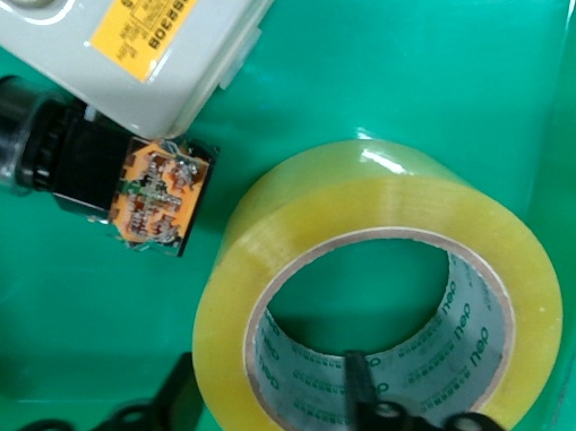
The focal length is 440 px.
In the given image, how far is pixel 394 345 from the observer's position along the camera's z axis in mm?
183

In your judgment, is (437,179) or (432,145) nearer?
(437,179)

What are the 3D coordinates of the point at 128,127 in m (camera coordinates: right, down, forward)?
(-0.037, -0.021, 0.103)

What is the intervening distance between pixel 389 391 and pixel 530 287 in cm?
7.1

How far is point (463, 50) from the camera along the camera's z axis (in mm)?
141

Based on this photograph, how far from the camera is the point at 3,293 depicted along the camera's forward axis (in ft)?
0.553

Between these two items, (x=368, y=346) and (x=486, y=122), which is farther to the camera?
(x=368, y=346)

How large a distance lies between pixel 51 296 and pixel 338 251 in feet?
0.364

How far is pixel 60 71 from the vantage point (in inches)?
3.74

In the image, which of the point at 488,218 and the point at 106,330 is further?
the point at 106,330

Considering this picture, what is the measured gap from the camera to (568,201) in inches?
5.89

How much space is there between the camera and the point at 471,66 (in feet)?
0.467

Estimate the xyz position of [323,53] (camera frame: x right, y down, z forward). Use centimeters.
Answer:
(1.1, -5.2, 14.0)

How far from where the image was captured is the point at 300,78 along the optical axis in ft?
0.467

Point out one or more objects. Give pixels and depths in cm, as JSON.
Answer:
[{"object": "tape", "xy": [388, 203], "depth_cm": 11.0}, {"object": "green tray", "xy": [446, 33], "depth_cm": 13.9}, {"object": "black push button", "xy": [15, 140], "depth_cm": 12.0}]

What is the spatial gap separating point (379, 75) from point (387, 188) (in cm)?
5.3

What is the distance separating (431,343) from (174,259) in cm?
10.5

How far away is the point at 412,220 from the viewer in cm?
11.2
